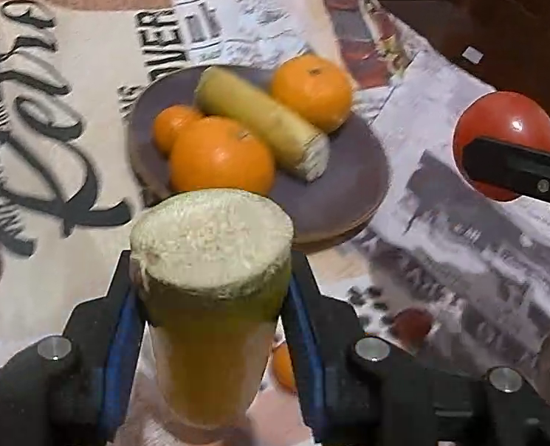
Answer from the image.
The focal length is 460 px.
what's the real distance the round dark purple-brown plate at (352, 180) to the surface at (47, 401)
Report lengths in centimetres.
That's roughly 28.9 centimetres.
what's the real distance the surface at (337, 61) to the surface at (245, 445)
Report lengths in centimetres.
That's roughly 36.0 centimetres.
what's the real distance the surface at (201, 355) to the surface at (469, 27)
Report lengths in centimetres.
That's roughly 229.2 centimetres.
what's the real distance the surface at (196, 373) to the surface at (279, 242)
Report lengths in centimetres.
That's roughly 4.4 centimetres.
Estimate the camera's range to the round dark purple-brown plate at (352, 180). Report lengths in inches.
Roughly 13.1 inches from the viewpoint.
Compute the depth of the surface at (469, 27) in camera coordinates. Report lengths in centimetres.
194.0 centimetres, roughly.
